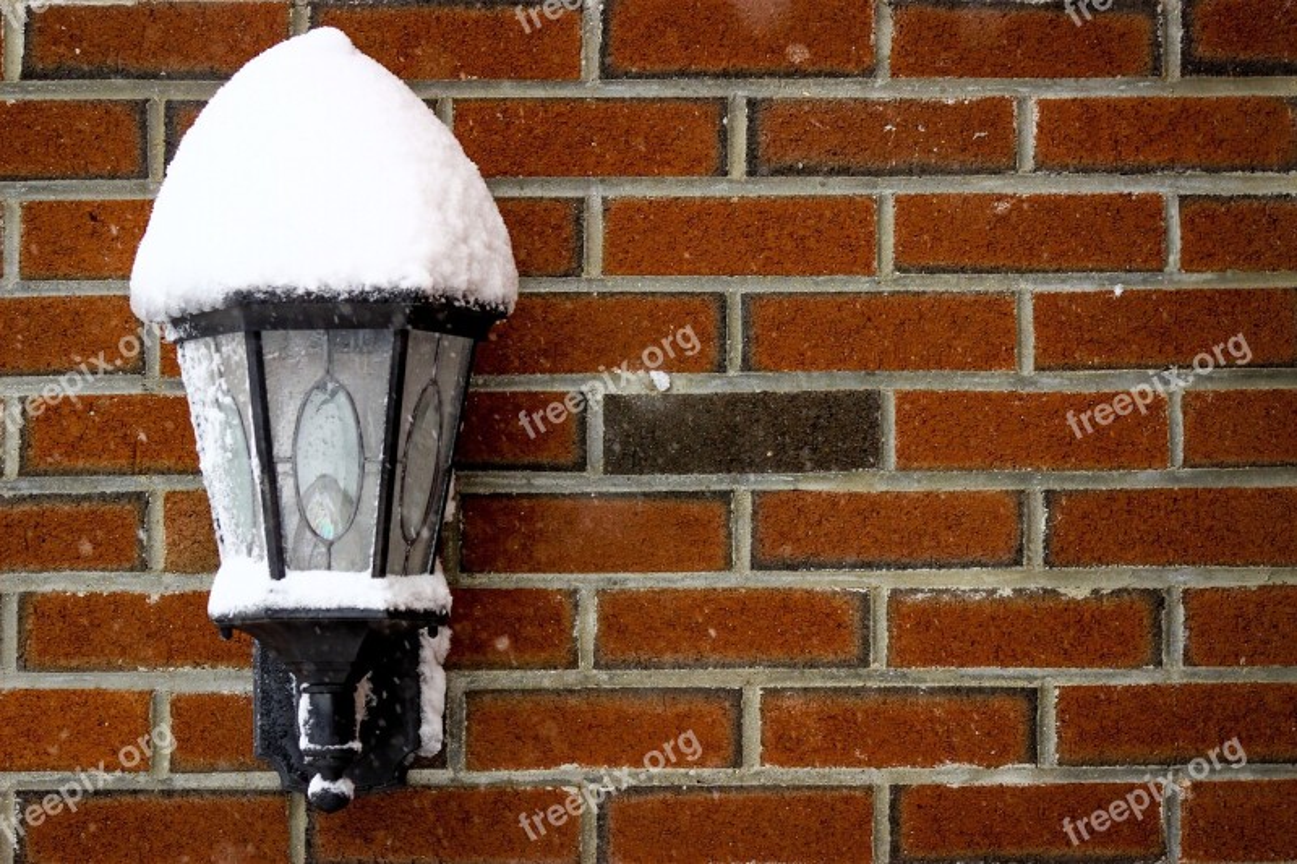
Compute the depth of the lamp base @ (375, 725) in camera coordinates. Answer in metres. The range from the camera to the lamp base @ (375, 725) is 1.36 metres.
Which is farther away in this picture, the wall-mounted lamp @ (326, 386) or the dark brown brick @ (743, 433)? Comparing the dark brown brick @ (743, 433) and the wall-mounted lamp @ (326, 386), the more distant object is the dark brown brick.
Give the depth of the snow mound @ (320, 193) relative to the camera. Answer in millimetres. Measured from the camera, the snow mound @ (320, 193) is 1181 millimetres away.
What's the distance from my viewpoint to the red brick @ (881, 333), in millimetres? The distance from the camera to the red brick @ (881, 333) is 1406 millimetres.
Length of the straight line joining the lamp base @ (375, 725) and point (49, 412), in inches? The segment joining the lamp base @ (375, 725) and point (49, 412) has a length of 13 inches.
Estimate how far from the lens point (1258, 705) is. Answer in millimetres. Point (1258, 705) lies at roughly 1398 millimetres from the camera.
